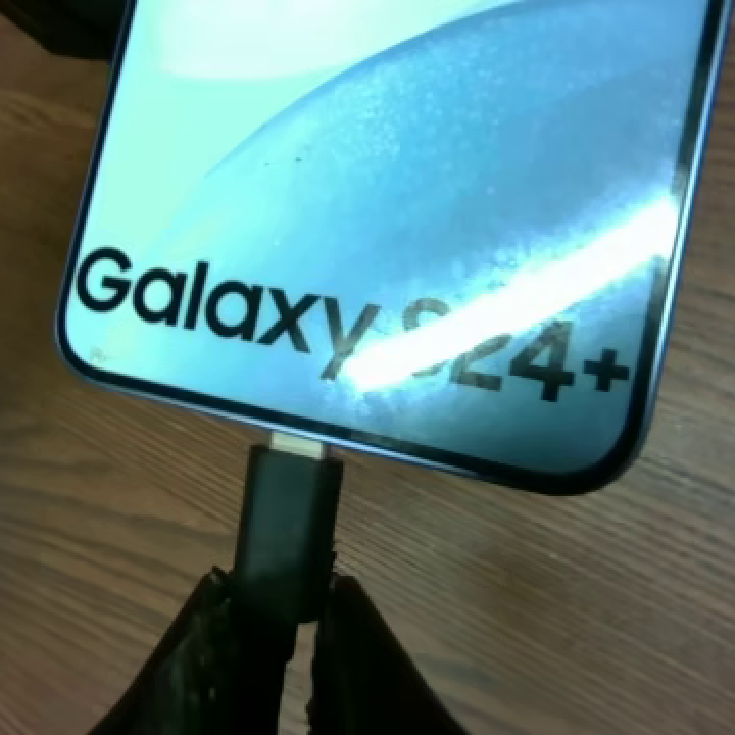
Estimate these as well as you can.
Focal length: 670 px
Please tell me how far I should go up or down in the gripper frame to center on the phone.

Jog 0.055 m up.

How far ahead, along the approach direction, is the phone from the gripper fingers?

0.009 m.

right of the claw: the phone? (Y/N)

Y.

